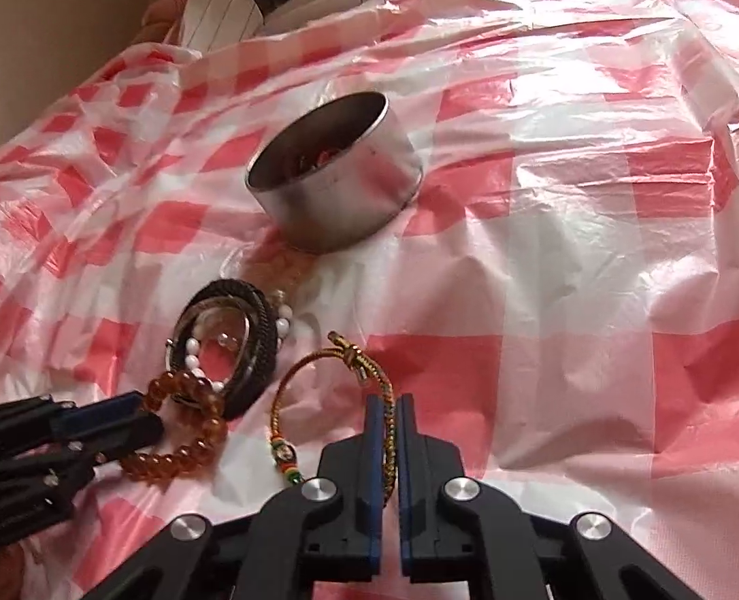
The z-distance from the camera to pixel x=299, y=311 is 20.7 centimeters.
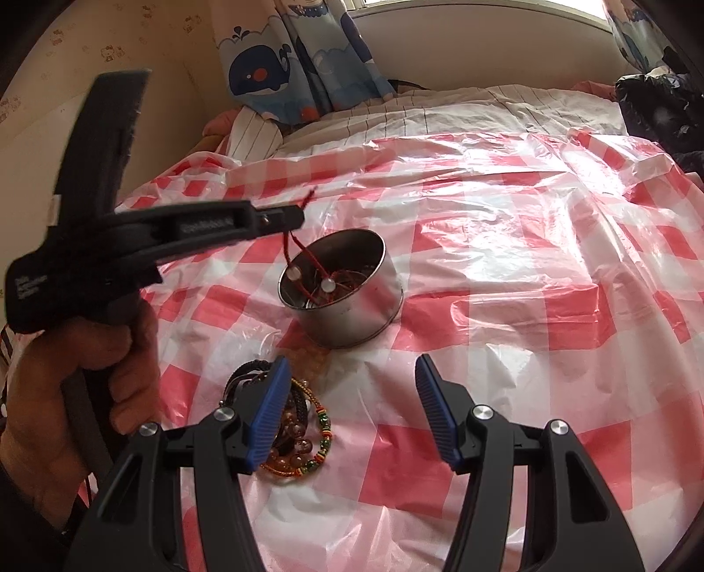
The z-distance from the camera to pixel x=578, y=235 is 18.1 centimeters.
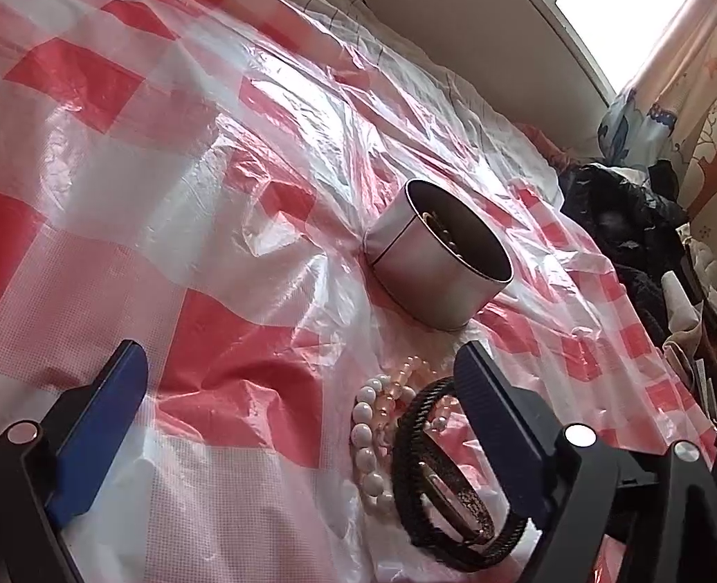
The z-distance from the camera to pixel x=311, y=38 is 46.0 centimeters.
